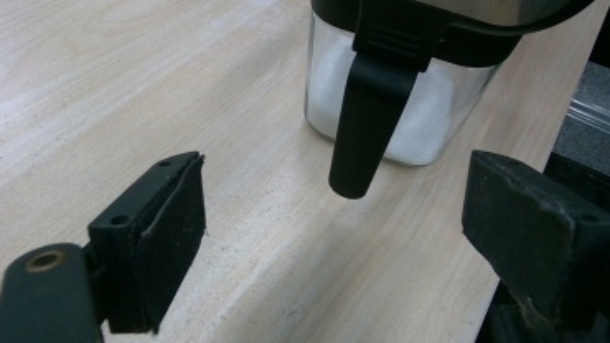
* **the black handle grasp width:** 0.7in
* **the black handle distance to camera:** 3.9in
